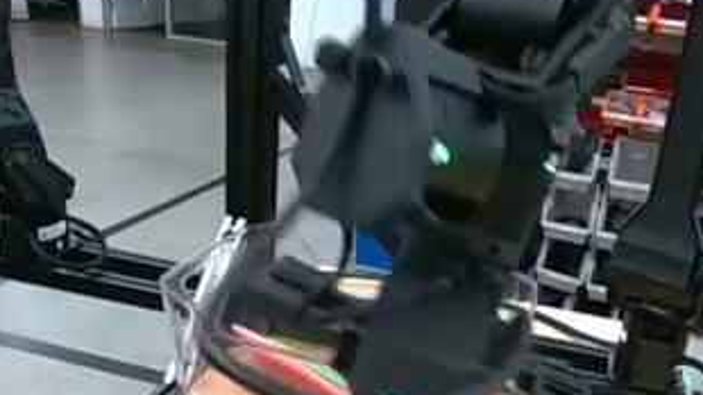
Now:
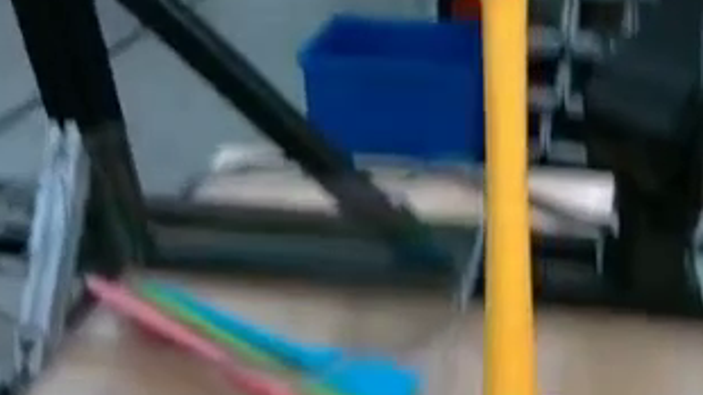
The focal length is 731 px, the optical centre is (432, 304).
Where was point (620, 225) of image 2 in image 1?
[626, 338]
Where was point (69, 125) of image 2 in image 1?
[239, 221]
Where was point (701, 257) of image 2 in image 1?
[688, 366]
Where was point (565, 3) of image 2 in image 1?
[594, 204]
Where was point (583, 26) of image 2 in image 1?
[607, 224]
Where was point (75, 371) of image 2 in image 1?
[217, 384]
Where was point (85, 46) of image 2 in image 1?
[268, 162]
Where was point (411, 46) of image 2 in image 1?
hidden
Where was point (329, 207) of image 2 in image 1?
hidden
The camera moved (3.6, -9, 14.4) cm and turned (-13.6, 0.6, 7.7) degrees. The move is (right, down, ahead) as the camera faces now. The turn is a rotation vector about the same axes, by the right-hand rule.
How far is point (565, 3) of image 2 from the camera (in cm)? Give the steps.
Same point in image 1: (594, 204)
Lens distortion: small
Without the rotation = (594, 204) rotated by (13.6, -0.6, -7.7) degrees = (569, -4)
Shift in y = -4 − 3 = -7 px, too small to triangulate
Depth ≈ 193.9 cm
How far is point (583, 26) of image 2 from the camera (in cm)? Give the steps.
Same point in image 1: (607, 224)
Lens distortion: small
Without the rotation = (607, 224) rotated by (13.6, -0.6, -7.7) degrees = (584, 17)
Shift in y = 17 − 26 = -9 px, too small to triangulate
Depth ≈ 196.0 cm
